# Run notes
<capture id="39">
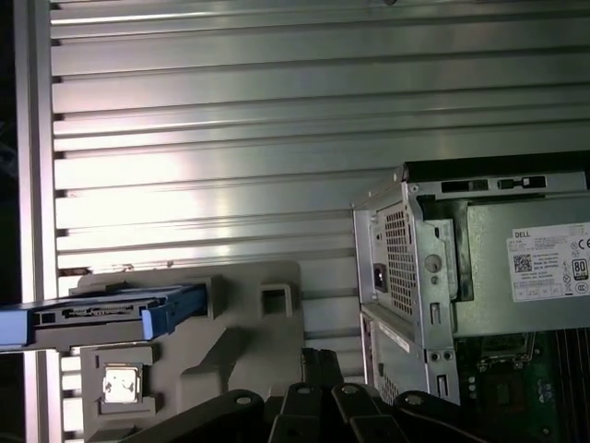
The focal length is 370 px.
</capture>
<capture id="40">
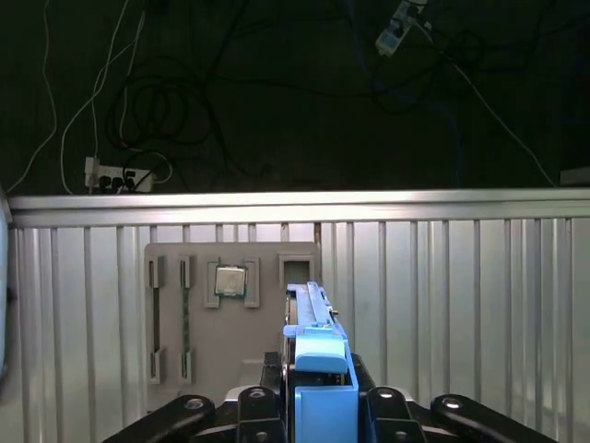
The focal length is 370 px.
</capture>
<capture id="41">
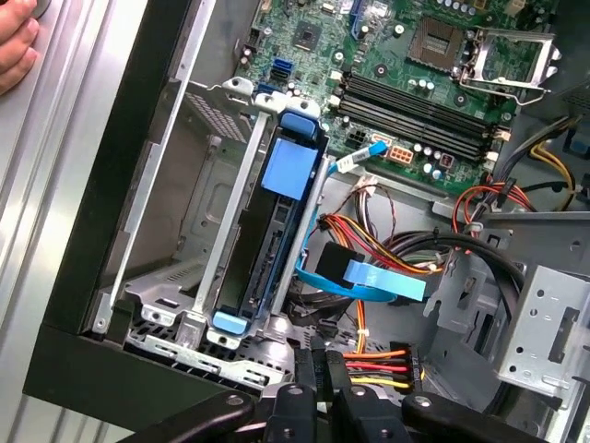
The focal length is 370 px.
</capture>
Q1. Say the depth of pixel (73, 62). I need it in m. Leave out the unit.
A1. 0.34

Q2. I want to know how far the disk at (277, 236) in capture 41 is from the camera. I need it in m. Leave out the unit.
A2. 0.19

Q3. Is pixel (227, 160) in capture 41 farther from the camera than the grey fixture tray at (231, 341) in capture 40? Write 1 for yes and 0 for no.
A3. 0

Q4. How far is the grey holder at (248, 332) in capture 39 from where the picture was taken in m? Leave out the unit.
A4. 0.36

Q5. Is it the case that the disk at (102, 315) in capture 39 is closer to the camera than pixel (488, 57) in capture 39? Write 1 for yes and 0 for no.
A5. 1

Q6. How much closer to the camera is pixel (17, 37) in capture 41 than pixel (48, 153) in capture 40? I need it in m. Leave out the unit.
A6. 0.95

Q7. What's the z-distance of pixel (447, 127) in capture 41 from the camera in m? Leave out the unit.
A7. 0.32

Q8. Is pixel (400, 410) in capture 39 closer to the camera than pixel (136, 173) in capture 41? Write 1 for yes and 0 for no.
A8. 1

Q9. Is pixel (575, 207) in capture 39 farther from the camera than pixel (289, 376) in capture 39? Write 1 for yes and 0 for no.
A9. 0

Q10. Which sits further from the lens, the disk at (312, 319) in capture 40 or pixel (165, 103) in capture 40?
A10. pixel (165, 103) in capture 40

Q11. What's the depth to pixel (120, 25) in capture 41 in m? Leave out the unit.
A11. 0.34

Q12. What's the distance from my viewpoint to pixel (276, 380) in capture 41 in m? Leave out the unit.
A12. 0.17

